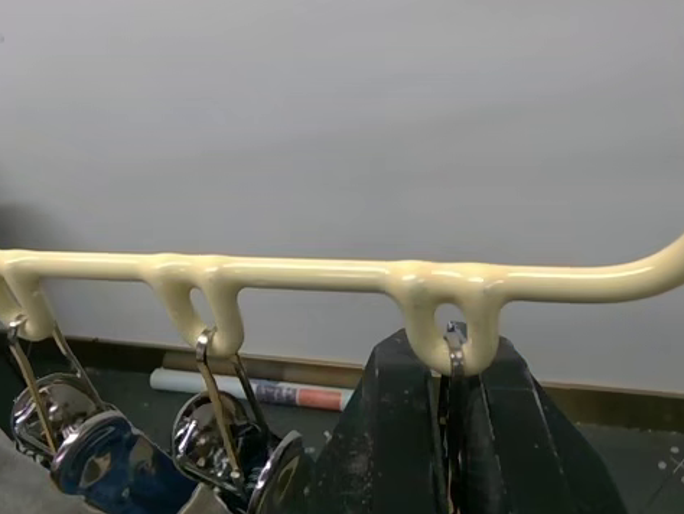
If I'm looking through this camera, how far away is point (393, 419), in centimeters? Answer in JSON. Answer: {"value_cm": 6.9}
Quick check: how far is point (251, 503) from point (225, 472), in centimeters? Answer in JSON. Answer: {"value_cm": 1.0}
Estimate depth: point (430, 351). I need it in centimeters. Answer in JSON. Answer: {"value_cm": 7.9}
How far into the scene is point (251, 503), counting from the camera, in centimeters? Answer in JSON. Answer: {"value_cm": 9.8}
Does point (225, 472) lie farther from the camera than point (380, 269)? Answer in JSON. Answer: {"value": true}
need distance point (393, 419) to point (430, 351)
I need it in centimeters. Answer in JSON. Answer: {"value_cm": 1.3}
distance camera point (273, 487)
I need it in centimeters. Answer in JSON. Answer: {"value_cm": 10.0}
How much distance separates the camera from point (292, 267), in centimeters? Answer in JSON. Answer: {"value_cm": 8.3}
